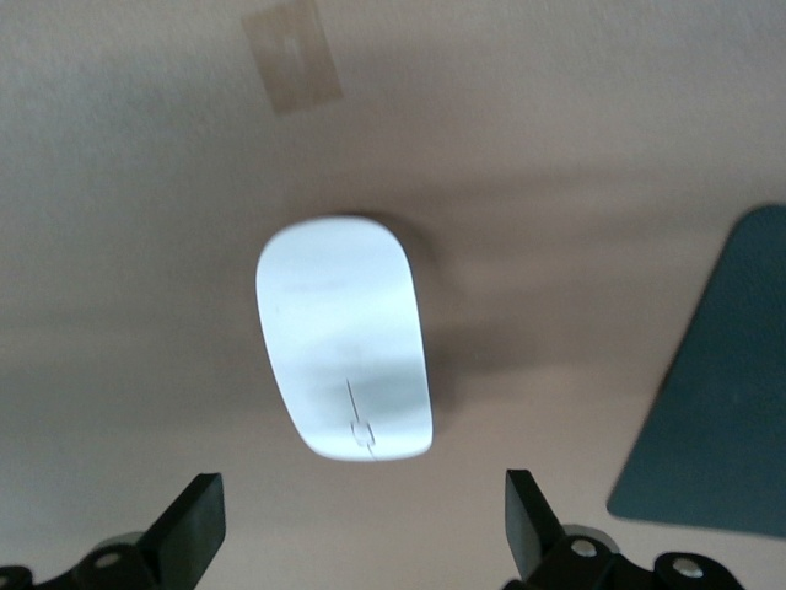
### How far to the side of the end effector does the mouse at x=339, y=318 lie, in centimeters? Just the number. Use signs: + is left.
1.1

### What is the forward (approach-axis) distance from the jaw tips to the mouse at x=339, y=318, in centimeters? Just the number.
1.5

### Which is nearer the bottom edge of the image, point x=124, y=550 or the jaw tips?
point x=124, y=550

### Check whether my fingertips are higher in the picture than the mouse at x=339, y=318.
no

